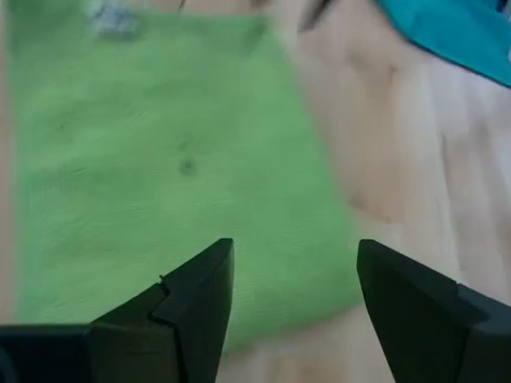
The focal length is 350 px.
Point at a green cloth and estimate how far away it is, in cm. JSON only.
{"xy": [170, 157], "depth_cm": 18.3}
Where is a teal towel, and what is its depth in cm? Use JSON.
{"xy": [454, 24], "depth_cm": 38.5}
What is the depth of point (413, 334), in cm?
7.4
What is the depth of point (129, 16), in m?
0.215
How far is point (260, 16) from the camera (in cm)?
26.5
